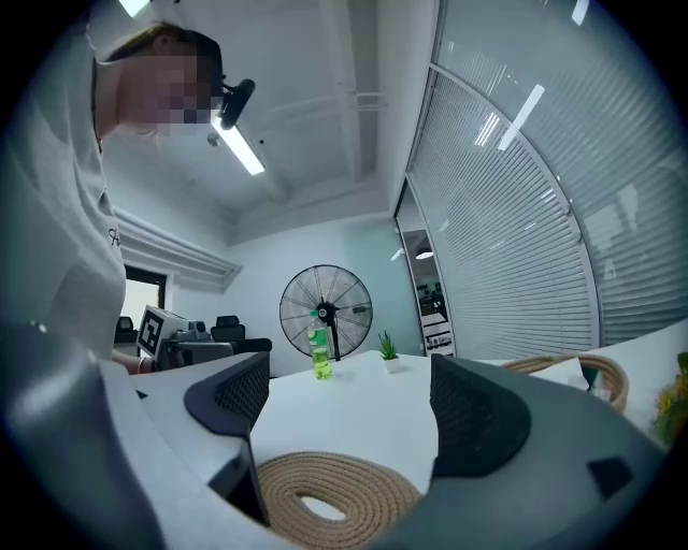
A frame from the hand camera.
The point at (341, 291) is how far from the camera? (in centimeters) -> Somewhere near 135.8 cm.
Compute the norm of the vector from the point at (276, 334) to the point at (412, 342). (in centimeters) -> Just about 194.7 cm.
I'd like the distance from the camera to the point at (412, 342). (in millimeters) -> Its depth is about 2048 mm.
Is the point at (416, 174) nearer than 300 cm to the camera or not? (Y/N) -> Y
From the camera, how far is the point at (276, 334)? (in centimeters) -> Approximately 224.7 cm.
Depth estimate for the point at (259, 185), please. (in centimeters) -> Maybe 242.5 cm.
